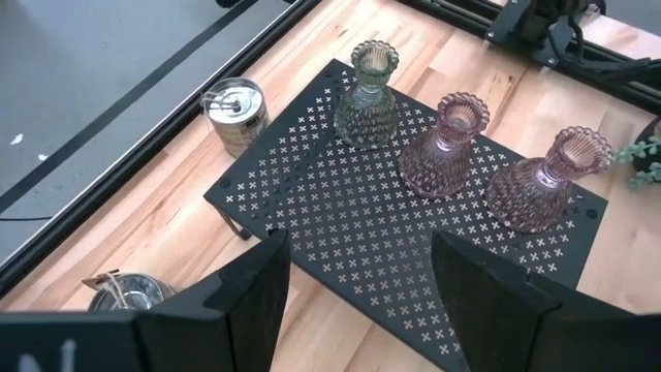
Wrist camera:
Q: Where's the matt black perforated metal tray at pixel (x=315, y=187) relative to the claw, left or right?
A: left
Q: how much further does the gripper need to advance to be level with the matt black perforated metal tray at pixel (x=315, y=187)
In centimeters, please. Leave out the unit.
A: 20.6
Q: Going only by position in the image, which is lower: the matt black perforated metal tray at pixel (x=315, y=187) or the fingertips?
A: the fingertips
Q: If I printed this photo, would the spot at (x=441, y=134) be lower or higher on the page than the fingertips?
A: higher
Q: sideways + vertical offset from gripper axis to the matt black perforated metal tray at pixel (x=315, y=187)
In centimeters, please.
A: 2.8 to the left; 5.3 down
